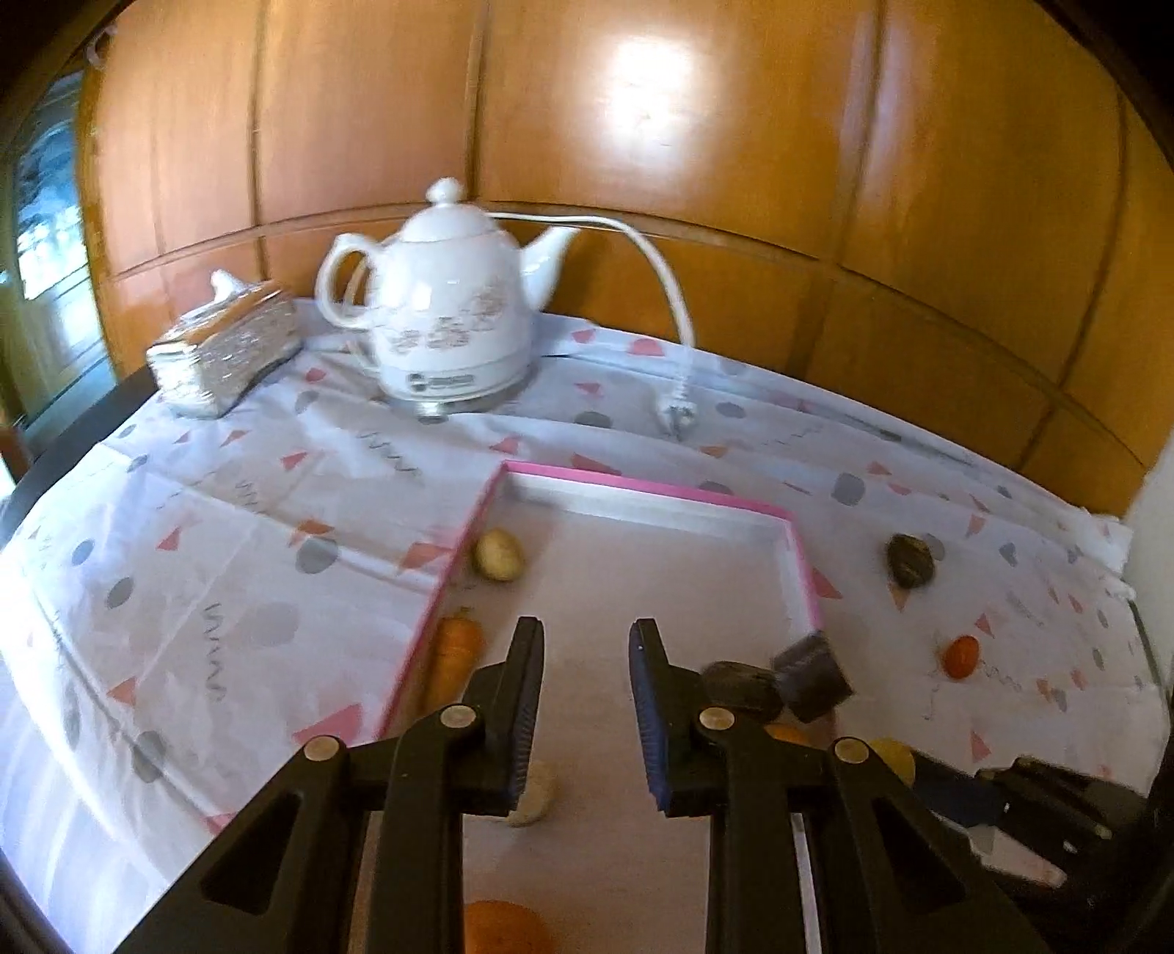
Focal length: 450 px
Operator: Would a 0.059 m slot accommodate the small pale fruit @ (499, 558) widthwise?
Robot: yes
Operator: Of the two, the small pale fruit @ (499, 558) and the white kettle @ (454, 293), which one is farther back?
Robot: The farther one is the white kettle.
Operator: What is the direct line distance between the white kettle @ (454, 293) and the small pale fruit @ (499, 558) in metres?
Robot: About 0.209 m, straight-line.
